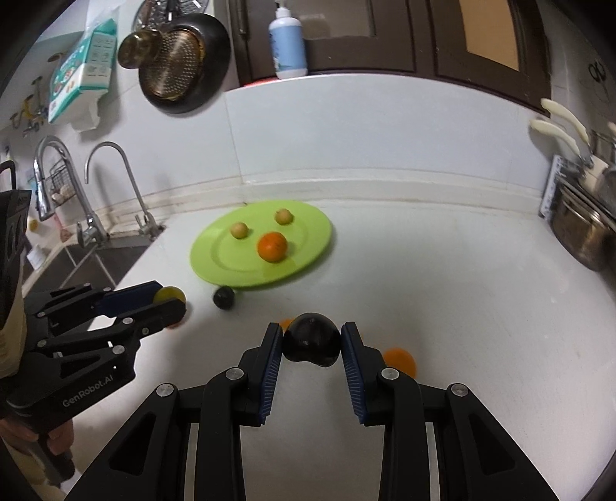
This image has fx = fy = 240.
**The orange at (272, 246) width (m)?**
0.039 m.

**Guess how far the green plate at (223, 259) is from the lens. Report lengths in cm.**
33.2 cm.

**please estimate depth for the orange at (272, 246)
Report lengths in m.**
0.297 m.

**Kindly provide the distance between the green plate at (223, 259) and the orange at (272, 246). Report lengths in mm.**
89 mm.

